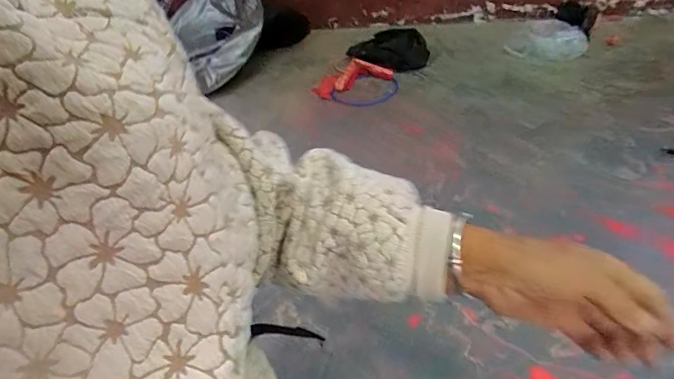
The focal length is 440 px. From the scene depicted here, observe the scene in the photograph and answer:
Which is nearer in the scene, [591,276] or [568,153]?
[591,276]

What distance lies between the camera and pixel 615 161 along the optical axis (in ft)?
3.91

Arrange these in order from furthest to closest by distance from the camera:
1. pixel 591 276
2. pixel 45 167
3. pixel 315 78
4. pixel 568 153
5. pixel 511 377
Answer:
pixel 315 78, pixel 568 153, pixel 511 377, pixel 591 276, pixel 45 167

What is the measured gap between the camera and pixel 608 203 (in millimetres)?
1078

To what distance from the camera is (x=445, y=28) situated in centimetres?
221.5

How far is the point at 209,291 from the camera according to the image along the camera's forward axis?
0.531ft

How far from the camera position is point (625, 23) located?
2.16 m

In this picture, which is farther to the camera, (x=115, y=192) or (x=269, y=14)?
(x=269, y=14)

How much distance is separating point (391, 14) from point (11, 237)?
2378 millimetres

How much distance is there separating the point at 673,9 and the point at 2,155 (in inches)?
111.76

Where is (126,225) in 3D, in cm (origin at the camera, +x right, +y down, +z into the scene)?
(-7.2, 1.2, 14.8)

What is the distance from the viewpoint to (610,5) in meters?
2.26

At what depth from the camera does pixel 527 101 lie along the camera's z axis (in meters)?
1.42

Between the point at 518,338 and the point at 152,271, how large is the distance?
0.77 m

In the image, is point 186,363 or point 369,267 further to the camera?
point 369,267

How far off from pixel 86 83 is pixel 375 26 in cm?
235.2

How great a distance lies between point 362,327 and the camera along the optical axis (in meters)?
0.81

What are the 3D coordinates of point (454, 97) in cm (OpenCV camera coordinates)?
(44.1, -34.4, 163.5)

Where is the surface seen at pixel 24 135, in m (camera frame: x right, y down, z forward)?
(-0.099, -0.017, 0.138)

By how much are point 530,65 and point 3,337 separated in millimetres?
1913

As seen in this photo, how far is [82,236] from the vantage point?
0.14 meters

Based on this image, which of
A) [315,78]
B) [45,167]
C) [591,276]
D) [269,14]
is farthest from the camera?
[269,14]

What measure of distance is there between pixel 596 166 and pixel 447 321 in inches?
27.32
